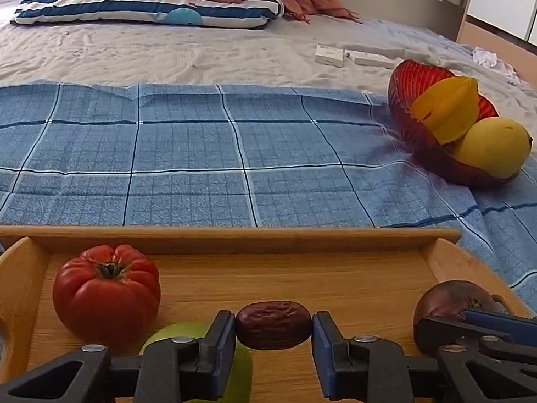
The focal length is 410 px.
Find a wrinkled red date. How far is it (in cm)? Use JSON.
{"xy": [274, 325], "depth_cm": 14.6}
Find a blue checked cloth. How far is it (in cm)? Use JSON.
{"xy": [113, 150], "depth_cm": 37.5}
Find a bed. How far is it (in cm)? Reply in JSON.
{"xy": [168, 46], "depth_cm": 72.9}
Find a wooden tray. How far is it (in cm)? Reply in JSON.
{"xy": [223, 239], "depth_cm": 28.5}
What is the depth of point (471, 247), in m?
0.36
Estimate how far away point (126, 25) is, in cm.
83.9
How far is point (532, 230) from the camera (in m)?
0.41
